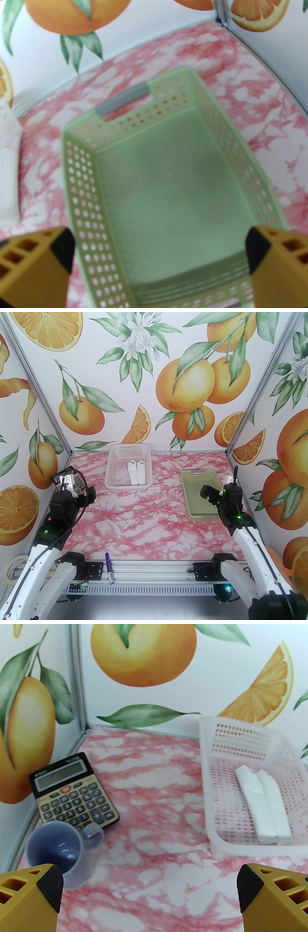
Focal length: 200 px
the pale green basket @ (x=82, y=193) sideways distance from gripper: left: 108 millimeters
